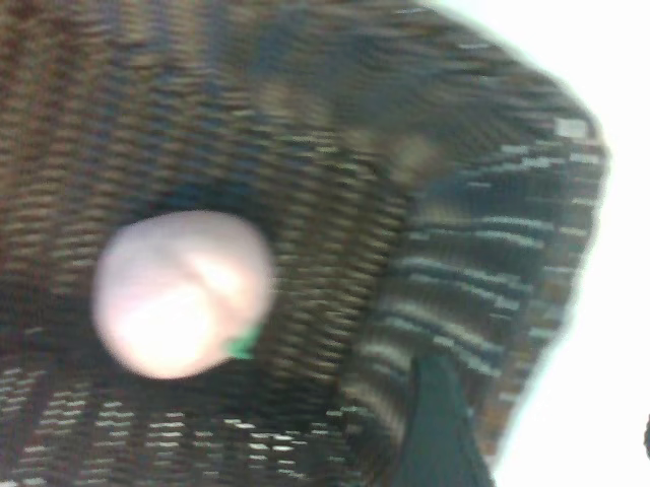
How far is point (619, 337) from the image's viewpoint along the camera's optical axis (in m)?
0.266

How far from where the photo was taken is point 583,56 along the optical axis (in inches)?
9.96

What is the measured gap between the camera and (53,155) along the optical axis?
232 millimetres

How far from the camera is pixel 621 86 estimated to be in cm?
25.6

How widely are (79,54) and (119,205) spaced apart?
6.8 cm

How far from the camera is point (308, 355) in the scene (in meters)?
0.251

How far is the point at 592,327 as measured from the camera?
0.264 meters

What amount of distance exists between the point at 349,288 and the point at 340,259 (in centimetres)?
1.5

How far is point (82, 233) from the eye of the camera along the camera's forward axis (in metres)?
0.236

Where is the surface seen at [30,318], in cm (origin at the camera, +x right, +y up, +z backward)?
(-13.3, -3.8, -23.5)

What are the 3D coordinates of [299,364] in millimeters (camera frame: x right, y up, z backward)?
(-14, -64, -250)

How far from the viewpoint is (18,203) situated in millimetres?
232

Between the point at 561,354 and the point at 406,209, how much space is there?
108 millimetres

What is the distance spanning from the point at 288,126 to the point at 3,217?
5.21 inches

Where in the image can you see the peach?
(183, 295)
